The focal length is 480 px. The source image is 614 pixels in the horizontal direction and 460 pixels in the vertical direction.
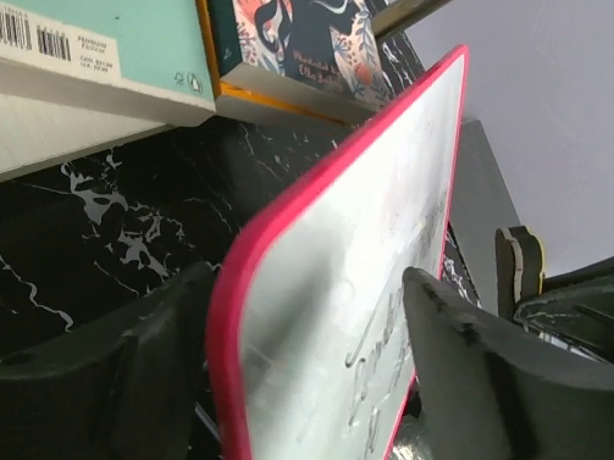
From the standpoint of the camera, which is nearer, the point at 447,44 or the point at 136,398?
the point at 136,398

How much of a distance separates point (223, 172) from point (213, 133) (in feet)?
0.106

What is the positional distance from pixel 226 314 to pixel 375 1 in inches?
27.98

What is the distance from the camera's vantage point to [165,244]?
309 millimetres

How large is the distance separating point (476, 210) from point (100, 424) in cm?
70.1

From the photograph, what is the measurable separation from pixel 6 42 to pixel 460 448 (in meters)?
0.203

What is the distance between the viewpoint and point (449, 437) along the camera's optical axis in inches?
4.11

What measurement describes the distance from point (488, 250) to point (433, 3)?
0.429m

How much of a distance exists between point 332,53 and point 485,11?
1.716 ft

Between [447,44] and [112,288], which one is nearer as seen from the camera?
[112,288]

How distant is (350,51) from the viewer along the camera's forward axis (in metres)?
0.336

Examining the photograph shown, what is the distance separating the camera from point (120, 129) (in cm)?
23.3

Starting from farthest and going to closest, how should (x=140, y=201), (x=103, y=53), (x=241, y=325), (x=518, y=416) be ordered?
1. (x=140, y=201)
2. (x=103, y=53)
3. (x=241, y=325)
4. (x=518, y=416)

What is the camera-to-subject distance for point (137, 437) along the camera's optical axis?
0.289 feet

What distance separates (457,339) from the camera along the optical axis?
9.9 centimetres

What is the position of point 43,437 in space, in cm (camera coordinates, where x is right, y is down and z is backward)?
(-3.2, 2.5, -5.8)

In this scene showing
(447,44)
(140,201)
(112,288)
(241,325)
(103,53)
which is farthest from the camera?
(447,44)

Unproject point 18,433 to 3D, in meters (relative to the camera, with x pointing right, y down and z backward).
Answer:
(-0.033, 0.023, -0.055)

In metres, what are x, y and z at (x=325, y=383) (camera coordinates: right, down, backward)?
(0.007, 0.056, -0.175)

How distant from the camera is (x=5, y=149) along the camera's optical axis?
0.625 ft

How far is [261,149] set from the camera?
0.405 m

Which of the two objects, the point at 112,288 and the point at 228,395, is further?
the point at 112,288

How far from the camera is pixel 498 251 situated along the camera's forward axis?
29.5 centimetres
